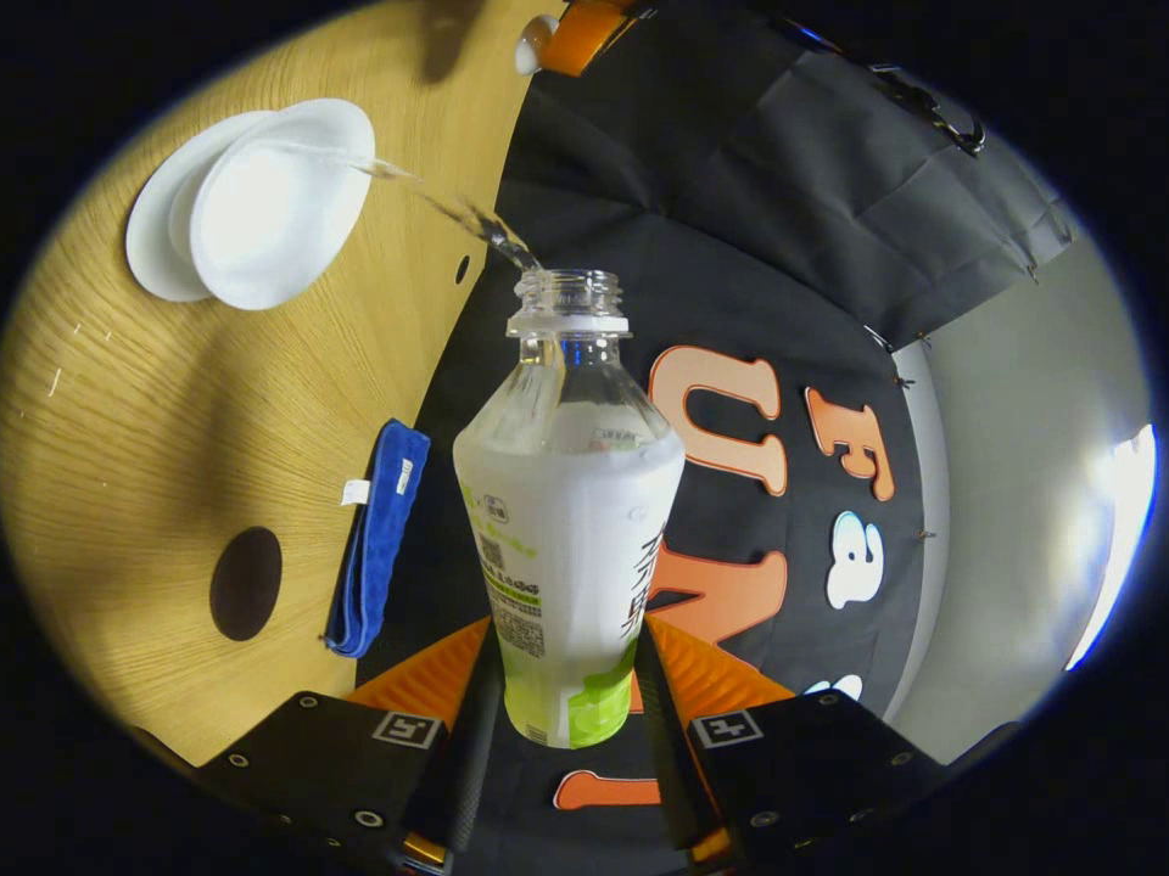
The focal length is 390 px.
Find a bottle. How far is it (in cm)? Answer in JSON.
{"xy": [569, 451], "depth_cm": 8.1}
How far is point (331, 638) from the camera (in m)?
0.342
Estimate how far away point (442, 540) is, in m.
0.523
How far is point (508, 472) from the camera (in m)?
0.080
